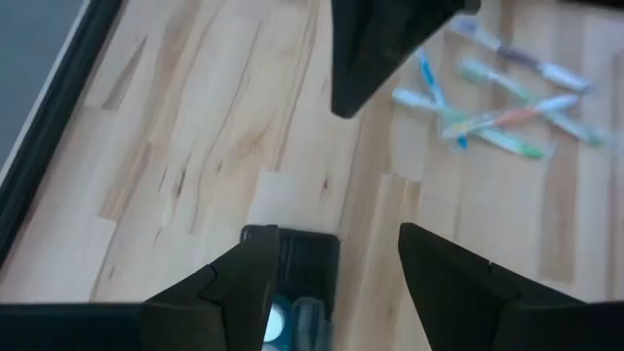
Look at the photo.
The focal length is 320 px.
The left-right offset of the caddy at (293, 284) with respect to the end effector is 2.6 cm left.
The caddy at (293, 284) lies ahead of the gripper tips, along the gripper axis, by 10.2 cm.
